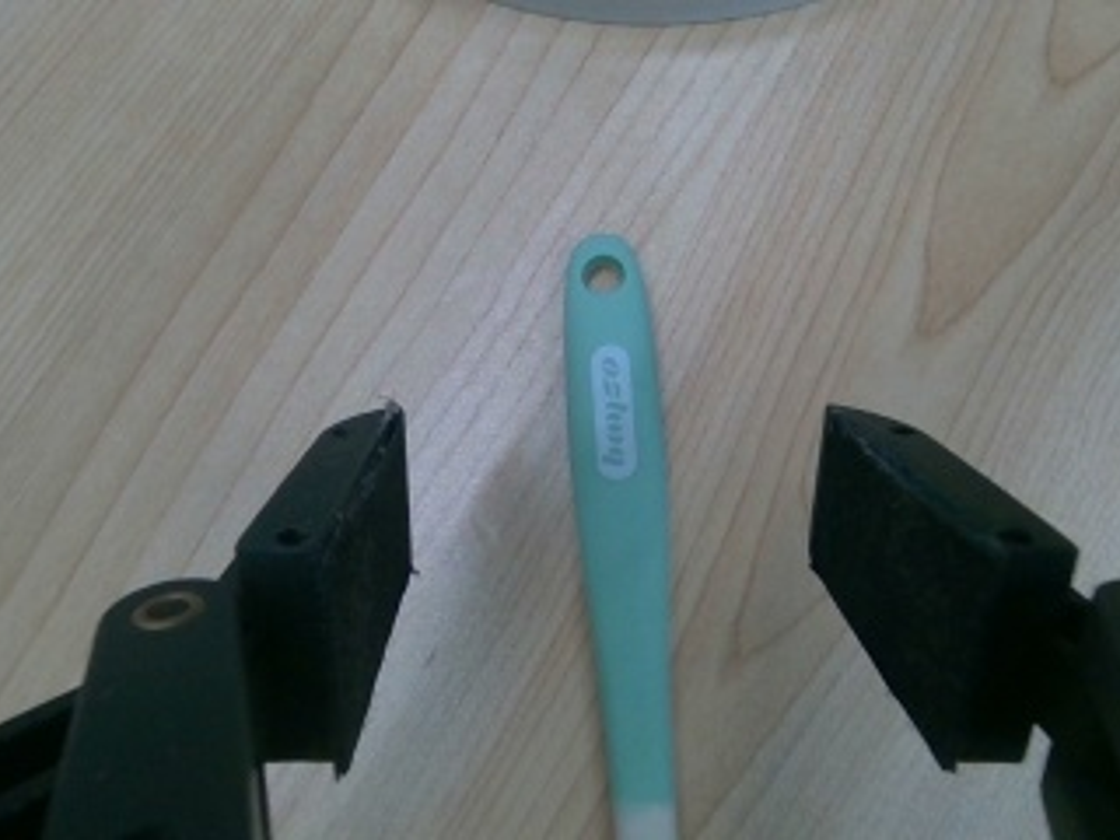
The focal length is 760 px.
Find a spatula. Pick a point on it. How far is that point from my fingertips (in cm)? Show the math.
Where the fingertips would meet: pixel (597, 470), depth ≈ 11.4 cm
Spatula: pixel (624, 509), depth ≈ 13.8 cm
Forward = object depth − fingertip depth = 13.8 − 11.4 = 2.4 cm
Right of the fingertips ≈ 0.7 cm
Down from the fingertips ≈ 0.9 cm
Straight-line distance = √(forward² + right² + down²) = √(2.4² + 0.7² + 0.9²) = 2.7 cm
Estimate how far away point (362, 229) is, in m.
0.155
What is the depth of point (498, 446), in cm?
15.0
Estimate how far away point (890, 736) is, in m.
0.139
